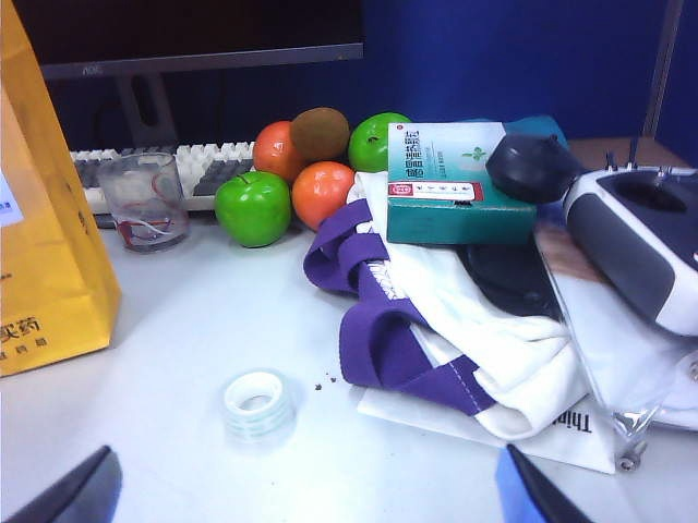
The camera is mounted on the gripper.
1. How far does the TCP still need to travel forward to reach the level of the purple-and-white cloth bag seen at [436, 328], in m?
Approximately 0.179 m.
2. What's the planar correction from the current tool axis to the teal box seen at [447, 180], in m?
It's 0.075 m right and 0.067 m down.
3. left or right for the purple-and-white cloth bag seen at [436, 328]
The purple-and-white cloth bag seen at [436, 328]? right.
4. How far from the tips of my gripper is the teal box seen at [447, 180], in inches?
12.5 in away.
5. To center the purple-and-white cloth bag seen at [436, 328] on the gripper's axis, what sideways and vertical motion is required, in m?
You'd move 0.056 m right and 0.116 m down.
